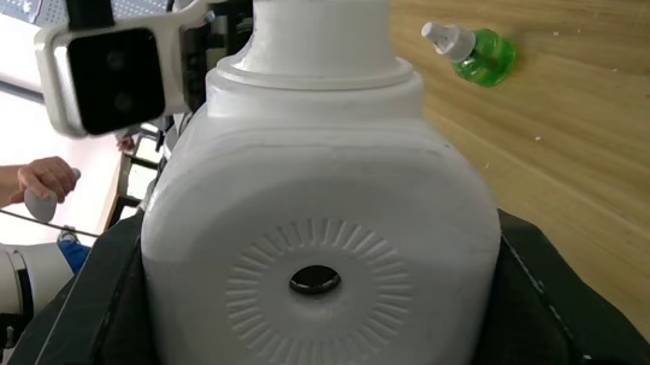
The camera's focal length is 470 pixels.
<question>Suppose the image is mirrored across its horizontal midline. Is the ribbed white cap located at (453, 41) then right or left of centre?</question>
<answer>right</answer>
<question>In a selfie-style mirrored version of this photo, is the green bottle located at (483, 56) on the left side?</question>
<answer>yes</answer>
